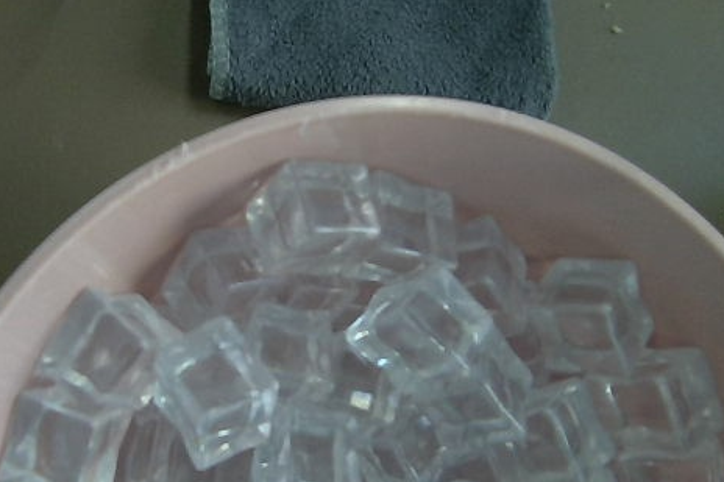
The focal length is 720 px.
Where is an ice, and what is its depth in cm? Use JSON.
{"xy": [217, 392], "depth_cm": 16.8}
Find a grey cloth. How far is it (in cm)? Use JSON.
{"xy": [336, 0], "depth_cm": 24.7}
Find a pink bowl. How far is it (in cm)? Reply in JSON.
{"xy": [568, 197], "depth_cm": 17.1}
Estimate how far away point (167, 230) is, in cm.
16.0
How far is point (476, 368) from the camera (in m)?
0.179
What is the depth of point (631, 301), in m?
0.181
